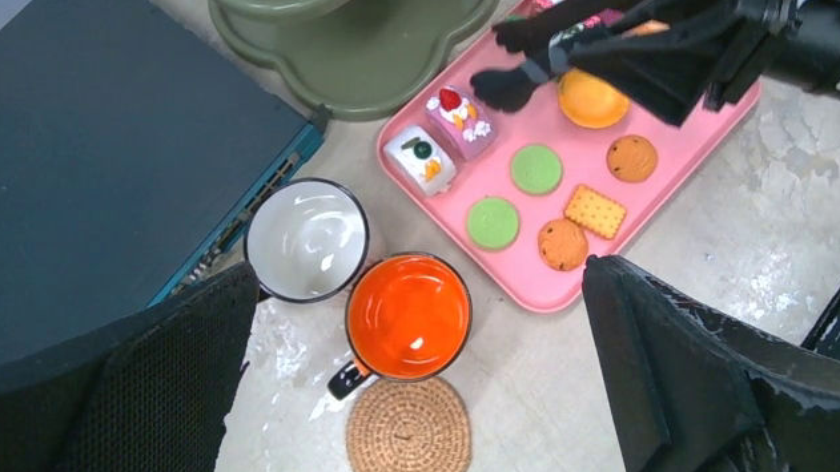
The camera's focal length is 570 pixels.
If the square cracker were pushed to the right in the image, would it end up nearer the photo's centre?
No.
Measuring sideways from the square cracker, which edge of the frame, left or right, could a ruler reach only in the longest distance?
Left.
